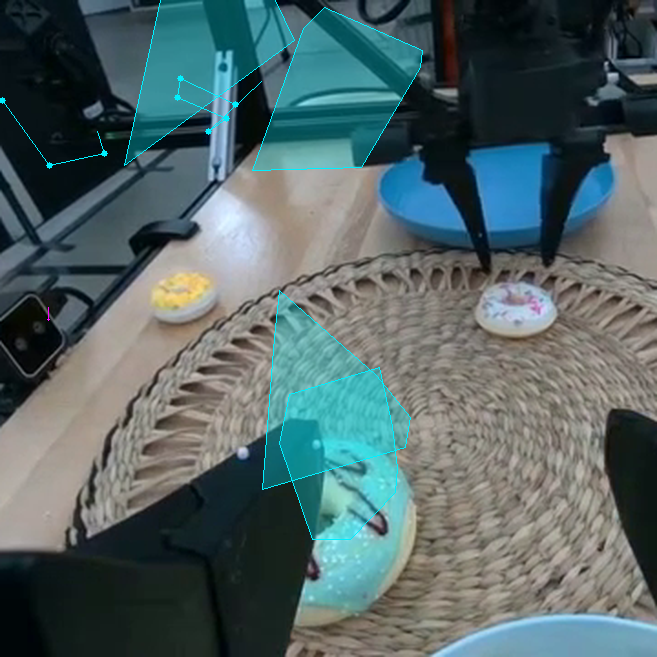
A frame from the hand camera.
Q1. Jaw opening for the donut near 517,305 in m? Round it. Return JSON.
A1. {"answer_m": 0.05}

